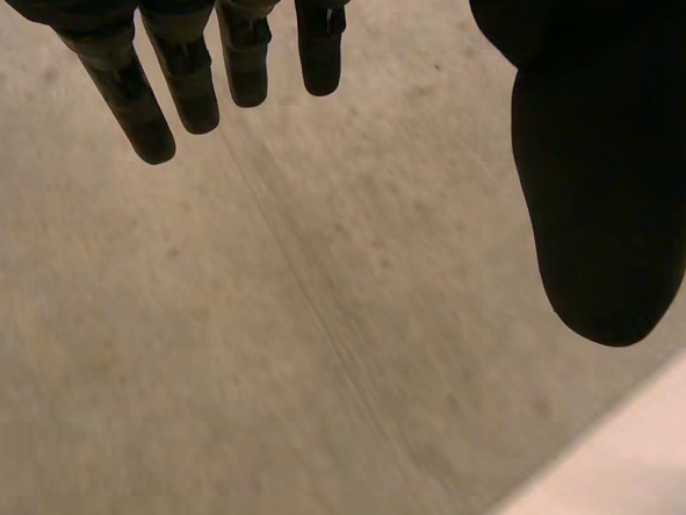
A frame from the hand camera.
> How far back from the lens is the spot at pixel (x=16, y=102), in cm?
around 56.3 cm
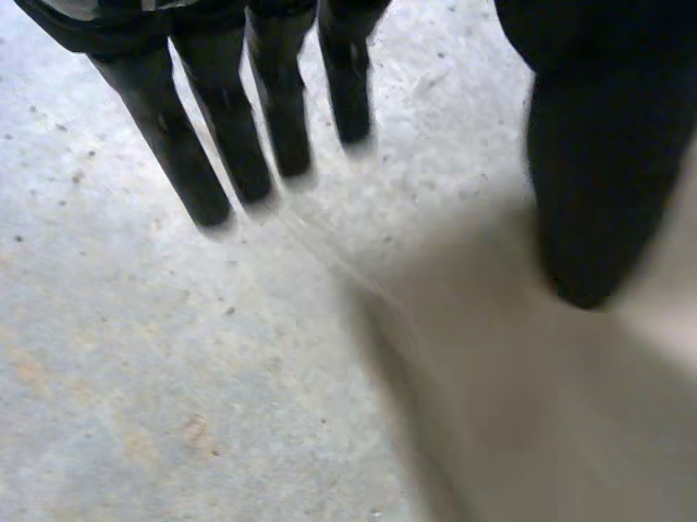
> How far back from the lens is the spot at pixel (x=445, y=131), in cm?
around 63.0 cm
